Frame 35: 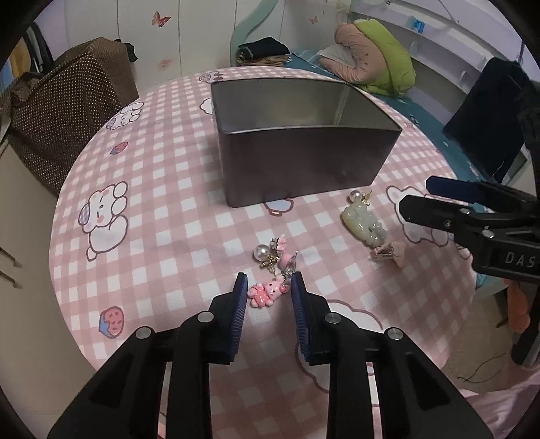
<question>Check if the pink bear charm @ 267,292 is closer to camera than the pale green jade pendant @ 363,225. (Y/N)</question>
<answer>Y</answer>
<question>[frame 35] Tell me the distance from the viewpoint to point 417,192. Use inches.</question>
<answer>7.6 inches</answer>
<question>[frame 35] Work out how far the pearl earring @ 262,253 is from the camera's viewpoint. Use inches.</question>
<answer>5.6 inches</answer>
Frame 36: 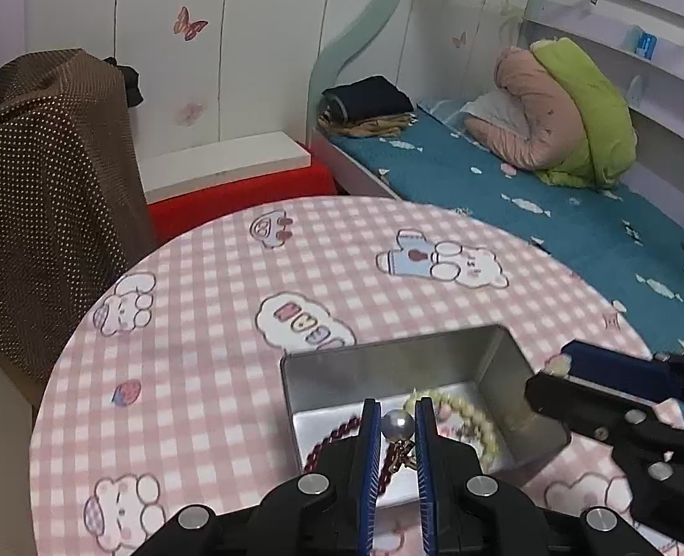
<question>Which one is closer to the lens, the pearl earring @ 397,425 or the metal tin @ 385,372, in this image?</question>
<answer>The pearl earring</answer>
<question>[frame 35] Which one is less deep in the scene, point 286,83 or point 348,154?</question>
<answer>Point 348,154</answer>
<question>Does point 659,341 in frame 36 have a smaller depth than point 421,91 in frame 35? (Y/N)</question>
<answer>Y</answer>
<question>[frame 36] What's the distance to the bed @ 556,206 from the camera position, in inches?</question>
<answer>45.8 inches</answer>
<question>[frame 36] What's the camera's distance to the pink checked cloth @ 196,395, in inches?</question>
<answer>10.4 inches</answer>
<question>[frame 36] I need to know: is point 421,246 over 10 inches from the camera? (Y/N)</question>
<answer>Y</answer>
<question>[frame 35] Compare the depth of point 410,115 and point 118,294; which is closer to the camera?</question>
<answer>Point 118,294</answer>
